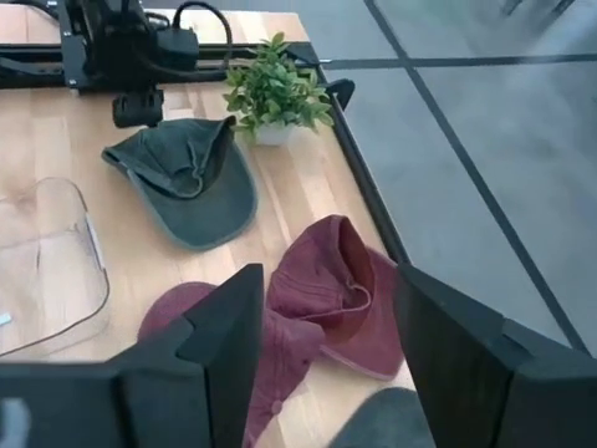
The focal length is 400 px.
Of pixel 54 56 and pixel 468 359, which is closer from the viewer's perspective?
pixel 468 359

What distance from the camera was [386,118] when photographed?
204.7cm

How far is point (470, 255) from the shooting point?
1.78 meters

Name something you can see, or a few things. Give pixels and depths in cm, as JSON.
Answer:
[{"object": "green cap", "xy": [189, 187], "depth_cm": 57.5}]

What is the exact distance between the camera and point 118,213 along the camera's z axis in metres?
0.54

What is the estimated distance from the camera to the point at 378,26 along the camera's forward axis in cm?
242.3

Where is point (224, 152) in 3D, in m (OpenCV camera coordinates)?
(-0.112, -0.108, 0.602)

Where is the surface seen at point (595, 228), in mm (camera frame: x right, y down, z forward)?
(1529, 22, 2098)

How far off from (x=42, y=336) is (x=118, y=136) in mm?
303

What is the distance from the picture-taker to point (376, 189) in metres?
0.68

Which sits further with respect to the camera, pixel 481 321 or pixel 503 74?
pixel 503 74

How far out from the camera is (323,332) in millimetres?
526

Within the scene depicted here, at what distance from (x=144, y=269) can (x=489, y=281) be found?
1.60 m

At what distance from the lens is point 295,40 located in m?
0.81

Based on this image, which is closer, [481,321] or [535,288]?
[481,321]

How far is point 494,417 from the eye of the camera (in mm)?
65

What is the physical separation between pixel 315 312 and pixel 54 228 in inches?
14.10

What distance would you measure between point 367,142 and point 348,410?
62.09 inches
